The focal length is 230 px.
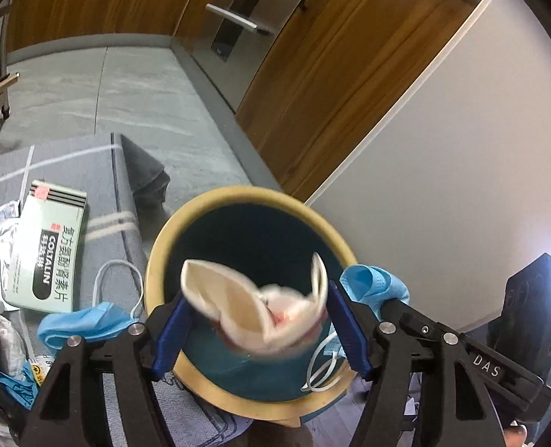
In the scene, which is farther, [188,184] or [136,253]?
[188,184]

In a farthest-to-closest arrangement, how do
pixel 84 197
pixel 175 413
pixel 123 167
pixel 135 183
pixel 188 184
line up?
pixel 188 184 → pixel 135 183 → pixel 123 167 → pixel 84 197 → pixel 175 413

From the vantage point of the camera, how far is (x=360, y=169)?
302 mm

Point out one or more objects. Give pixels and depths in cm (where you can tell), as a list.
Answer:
- crushed paper cup (255,311): 8.8 cm
- green medicine box (43,251)
- grey mat (90,162): 21.4 cm
- bin (156,266): 16.9 cm

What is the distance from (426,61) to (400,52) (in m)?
0.05

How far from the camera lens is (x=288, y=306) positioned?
91 mm

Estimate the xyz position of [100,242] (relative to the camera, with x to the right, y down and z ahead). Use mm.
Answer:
(-173, 18, 179)

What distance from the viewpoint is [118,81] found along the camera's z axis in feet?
2.22

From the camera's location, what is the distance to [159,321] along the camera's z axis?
0.07 m

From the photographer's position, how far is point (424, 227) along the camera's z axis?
0.812ft

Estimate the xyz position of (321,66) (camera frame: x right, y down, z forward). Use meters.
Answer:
(0.106, -0.345, 0.411)

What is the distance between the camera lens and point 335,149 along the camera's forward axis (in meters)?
0.45

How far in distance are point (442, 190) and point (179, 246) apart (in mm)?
302

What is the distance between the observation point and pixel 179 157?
24.10 inches

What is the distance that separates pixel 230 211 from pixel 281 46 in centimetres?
49.9

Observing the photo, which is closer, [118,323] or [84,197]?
[118,323]

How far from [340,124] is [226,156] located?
412 mm

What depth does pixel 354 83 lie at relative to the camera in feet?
1.23
